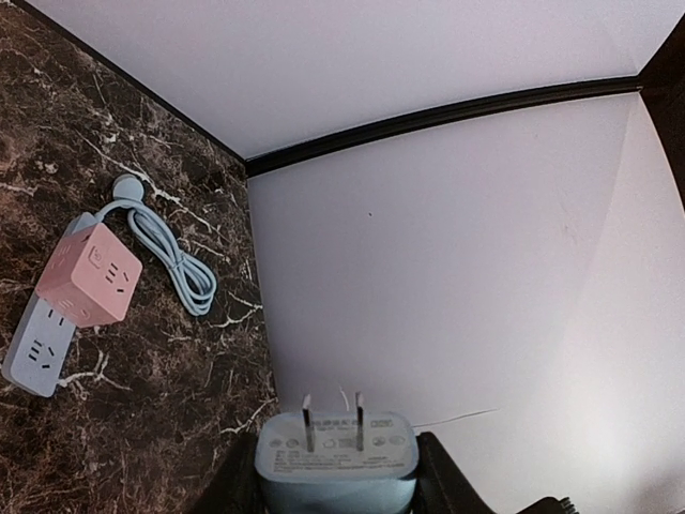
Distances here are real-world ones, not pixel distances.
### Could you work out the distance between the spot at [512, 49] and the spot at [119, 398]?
About 76.9 cm apart.

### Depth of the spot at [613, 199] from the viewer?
About 60.0 cm from the camera.

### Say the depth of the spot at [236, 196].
Around 67.5 cm.

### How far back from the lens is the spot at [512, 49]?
It's about 52.4 cm away.

